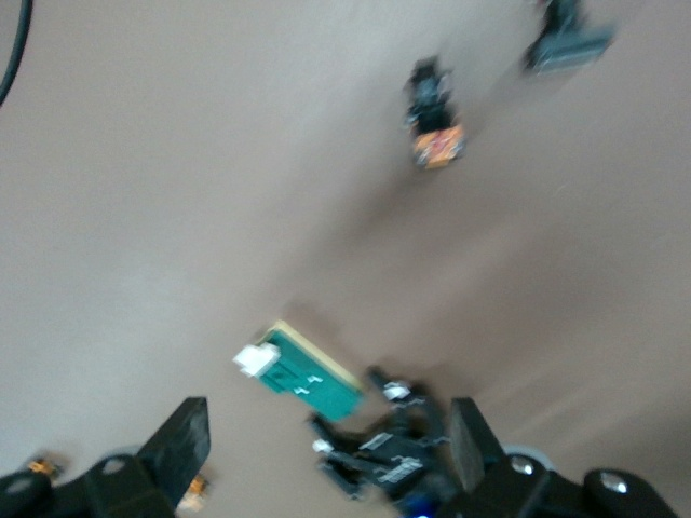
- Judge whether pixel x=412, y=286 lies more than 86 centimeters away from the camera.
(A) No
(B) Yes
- A
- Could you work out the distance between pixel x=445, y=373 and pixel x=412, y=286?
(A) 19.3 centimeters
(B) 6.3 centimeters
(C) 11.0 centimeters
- C
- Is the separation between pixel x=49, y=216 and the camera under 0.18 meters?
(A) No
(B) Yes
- A
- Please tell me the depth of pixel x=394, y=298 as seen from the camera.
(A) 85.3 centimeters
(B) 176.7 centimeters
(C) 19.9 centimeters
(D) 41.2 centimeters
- D
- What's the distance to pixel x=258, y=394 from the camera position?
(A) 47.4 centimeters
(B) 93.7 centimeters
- A
